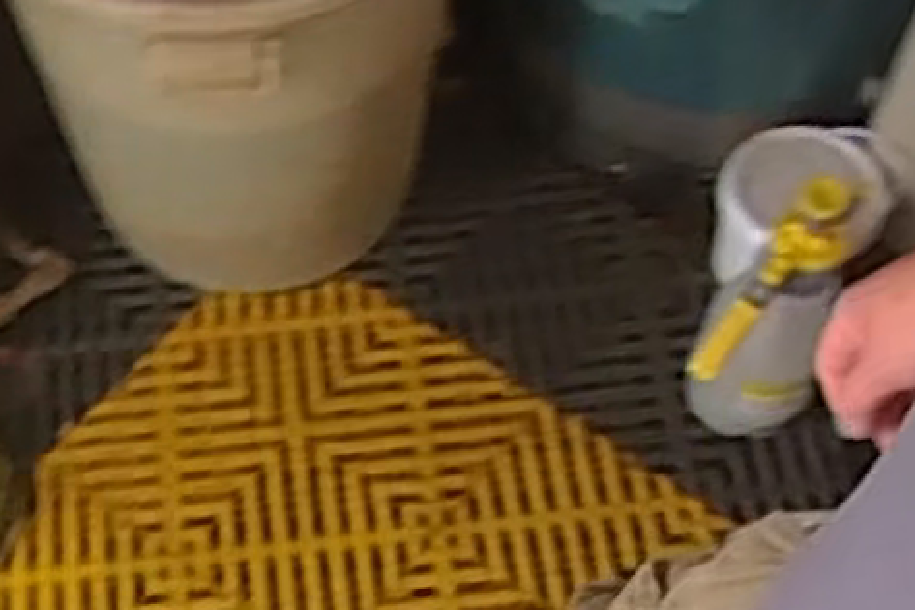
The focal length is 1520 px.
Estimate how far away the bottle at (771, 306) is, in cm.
150.7
